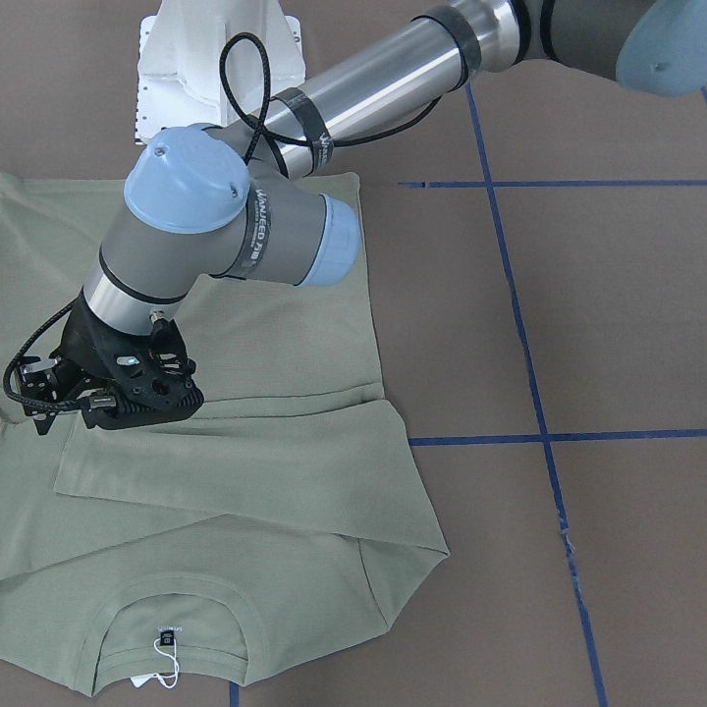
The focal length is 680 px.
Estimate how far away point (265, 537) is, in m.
0.786
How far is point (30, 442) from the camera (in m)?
0.813
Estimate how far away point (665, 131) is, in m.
1.084
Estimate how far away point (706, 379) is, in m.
0.903
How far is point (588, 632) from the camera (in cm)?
75.8
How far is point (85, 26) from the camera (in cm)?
112.6
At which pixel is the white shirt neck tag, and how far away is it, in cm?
(165, 644), 73.7 cm
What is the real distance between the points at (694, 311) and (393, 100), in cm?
60.0
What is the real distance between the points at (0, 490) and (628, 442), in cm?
77.2
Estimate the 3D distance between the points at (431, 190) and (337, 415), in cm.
40.0
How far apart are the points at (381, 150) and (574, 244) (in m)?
0.317
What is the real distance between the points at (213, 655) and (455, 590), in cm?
28.2
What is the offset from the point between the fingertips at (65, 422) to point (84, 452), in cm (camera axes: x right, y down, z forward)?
-2.0, 4.9, 14.3
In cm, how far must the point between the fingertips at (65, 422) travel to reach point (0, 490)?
18.6
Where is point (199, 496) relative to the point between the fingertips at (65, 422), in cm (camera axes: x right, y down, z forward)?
11.9, 9.8, 12.3
